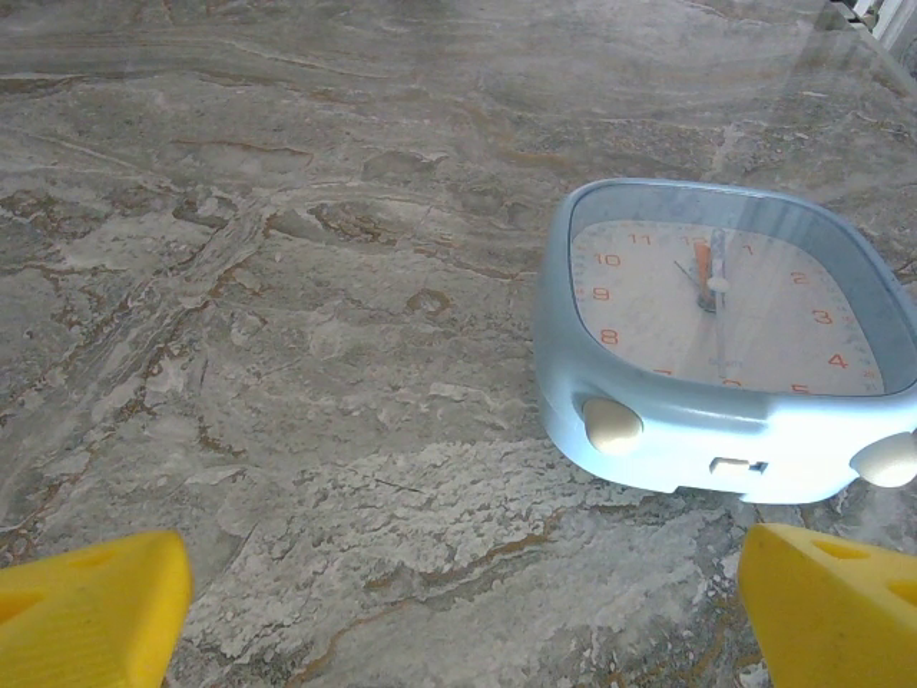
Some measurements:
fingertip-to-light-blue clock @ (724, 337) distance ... 9 cm
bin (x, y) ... not in this picture
